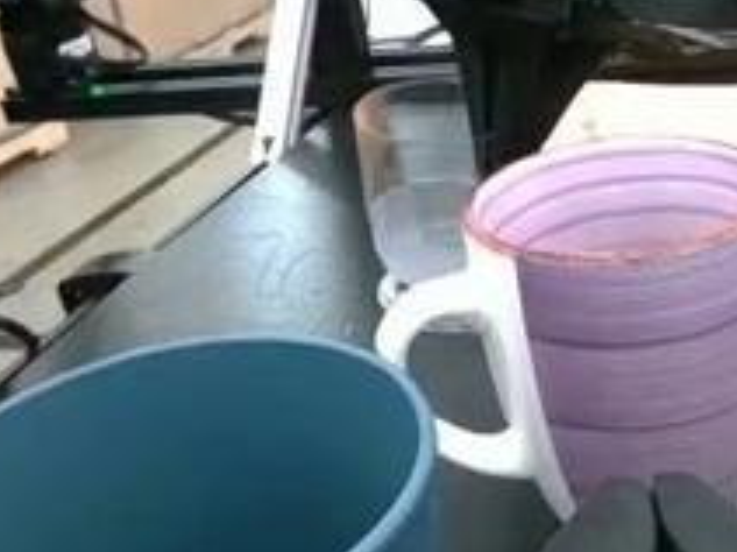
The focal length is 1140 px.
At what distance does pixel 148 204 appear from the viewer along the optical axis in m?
3.17

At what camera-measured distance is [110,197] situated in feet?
10.64

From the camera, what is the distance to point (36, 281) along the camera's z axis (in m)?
2.77

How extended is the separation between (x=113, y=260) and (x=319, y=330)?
15.6 cm

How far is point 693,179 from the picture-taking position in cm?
31.5

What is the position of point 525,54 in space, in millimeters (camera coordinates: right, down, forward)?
(58, -80, 408)

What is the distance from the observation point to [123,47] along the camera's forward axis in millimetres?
917

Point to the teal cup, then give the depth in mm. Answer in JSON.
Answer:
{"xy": [165, 550], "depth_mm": 217}

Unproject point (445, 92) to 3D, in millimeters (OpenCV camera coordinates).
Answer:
(54, -121, 761)

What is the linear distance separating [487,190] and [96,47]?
657 mm

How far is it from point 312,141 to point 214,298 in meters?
0.22

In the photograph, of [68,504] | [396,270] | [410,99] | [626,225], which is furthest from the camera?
[410,99]

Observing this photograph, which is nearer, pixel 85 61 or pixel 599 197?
pixel 599 197

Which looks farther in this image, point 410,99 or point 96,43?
point 96,43

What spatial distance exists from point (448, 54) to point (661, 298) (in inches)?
21.51

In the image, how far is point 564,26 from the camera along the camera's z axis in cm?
39.3

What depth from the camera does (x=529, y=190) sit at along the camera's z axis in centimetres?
31.9

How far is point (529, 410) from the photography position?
28.9 centimetres
